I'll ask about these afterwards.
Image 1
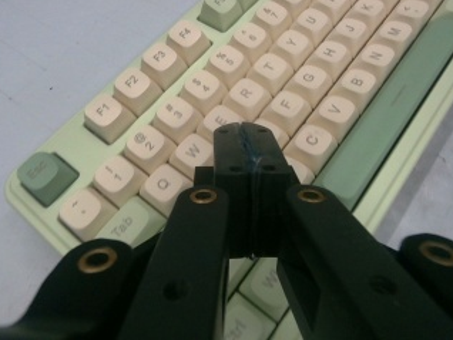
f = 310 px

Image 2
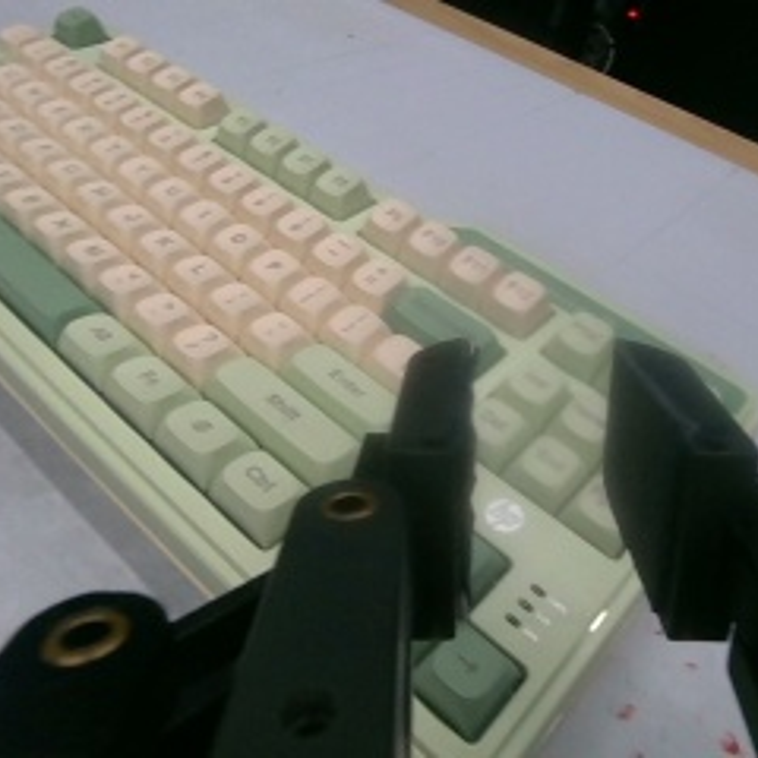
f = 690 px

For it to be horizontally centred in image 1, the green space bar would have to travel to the left.
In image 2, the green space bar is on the left.
